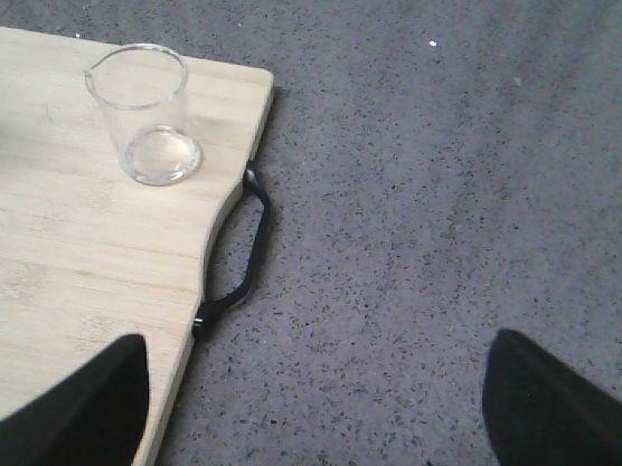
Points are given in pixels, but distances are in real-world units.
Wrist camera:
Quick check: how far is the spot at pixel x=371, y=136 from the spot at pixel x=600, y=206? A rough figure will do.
around 151 mm

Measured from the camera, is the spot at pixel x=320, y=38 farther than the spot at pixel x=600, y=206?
yes

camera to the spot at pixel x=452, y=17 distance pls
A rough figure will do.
around 459 mm

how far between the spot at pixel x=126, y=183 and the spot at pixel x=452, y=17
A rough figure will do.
around 310 mm

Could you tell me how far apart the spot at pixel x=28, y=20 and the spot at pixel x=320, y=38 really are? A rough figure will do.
around 219 mm

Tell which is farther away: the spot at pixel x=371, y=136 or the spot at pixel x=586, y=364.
the spot at pixel x=371, y=136

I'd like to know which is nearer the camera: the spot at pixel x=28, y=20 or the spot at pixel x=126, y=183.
the spot at pixel x=126, y=183

